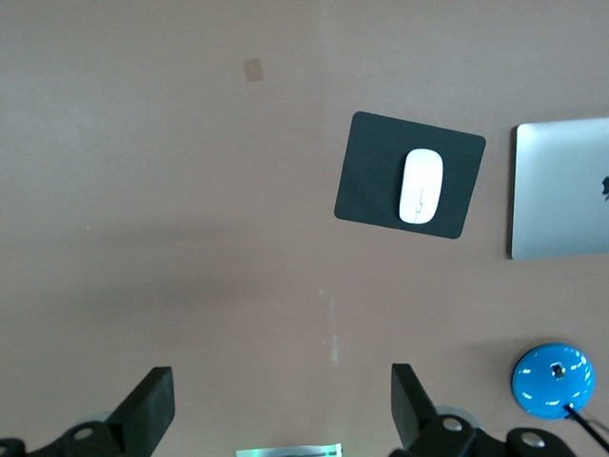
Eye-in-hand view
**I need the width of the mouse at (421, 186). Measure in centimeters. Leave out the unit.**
6.1

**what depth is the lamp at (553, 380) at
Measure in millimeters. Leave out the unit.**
628

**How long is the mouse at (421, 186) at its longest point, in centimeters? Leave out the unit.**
11.4

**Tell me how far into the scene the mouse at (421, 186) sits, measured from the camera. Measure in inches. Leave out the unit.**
21.7

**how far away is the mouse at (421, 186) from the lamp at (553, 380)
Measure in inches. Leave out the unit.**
16.4

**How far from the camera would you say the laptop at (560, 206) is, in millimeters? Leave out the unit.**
574

